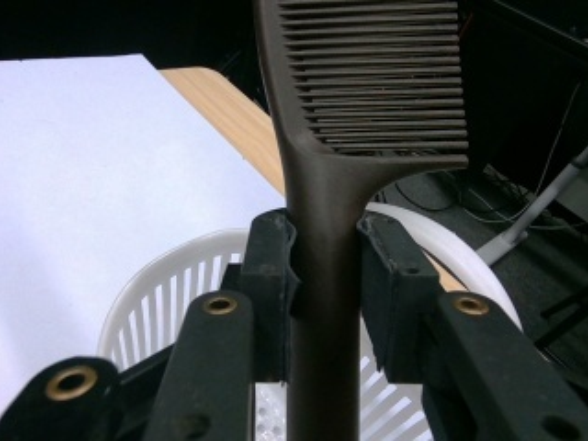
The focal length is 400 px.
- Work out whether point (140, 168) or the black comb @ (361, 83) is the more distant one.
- point (140, 168)
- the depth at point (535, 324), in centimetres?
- 126.3 centimetres
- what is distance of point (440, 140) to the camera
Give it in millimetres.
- 85 millimetres
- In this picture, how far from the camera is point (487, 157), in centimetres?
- 143.5 centimetres
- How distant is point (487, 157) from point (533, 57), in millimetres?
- 354 millimetres
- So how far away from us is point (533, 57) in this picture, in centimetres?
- 119.8 centimetres
